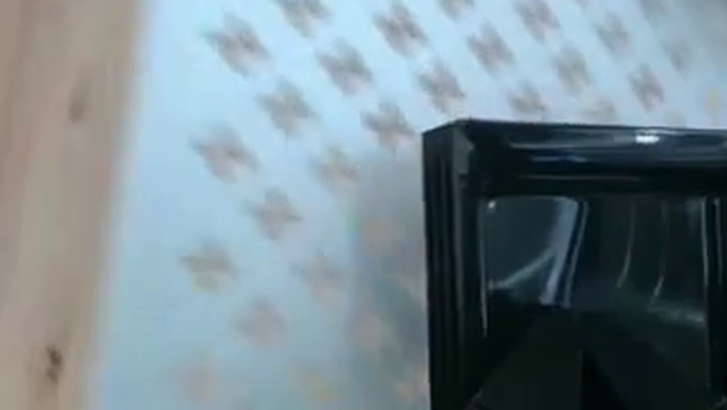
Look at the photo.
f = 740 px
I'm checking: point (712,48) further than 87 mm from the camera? yes
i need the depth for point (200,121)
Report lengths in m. 0.110 m
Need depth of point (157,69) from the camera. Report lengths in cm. 10.9 cm
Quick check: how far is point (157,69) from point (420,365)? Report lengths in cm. 5.8 cm
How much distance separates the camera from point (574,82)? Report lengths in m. 0.125 m
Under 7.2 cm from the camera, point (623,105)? no
